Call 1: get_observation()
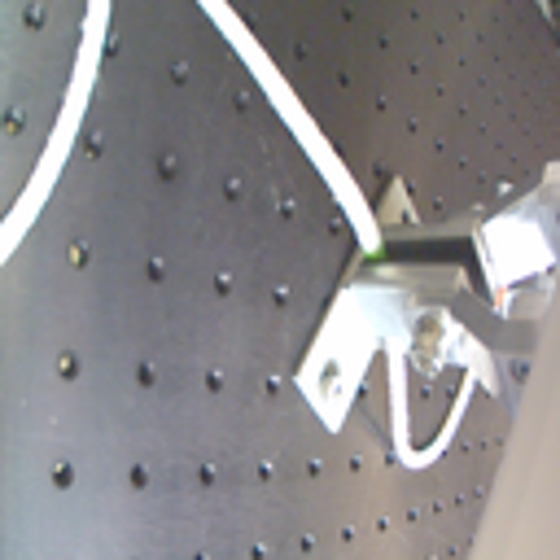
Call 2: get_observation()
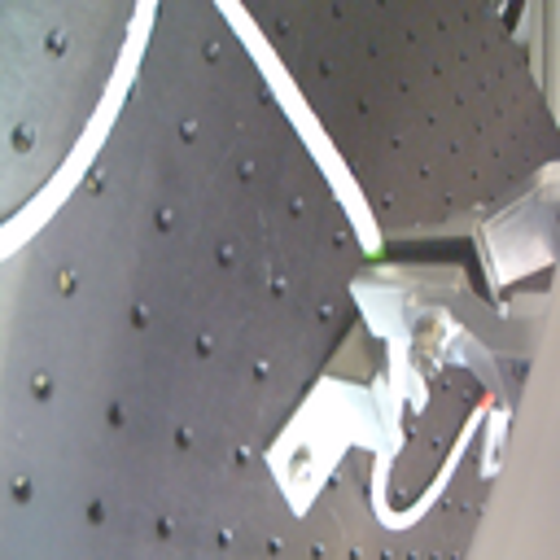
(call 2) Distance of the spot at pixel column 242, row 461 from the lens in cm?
15.7
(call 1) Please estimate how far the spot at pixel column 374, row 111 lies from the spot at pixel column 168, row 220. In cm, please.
10.3
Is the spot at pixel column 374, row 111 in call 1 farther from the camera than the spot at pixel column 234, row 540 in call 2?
Yes
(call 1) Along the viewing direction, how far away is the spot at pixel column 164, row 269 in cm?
13.5
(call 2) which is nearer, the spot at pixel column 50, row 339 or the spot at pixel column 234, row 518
spot at pixel column 50, row 339
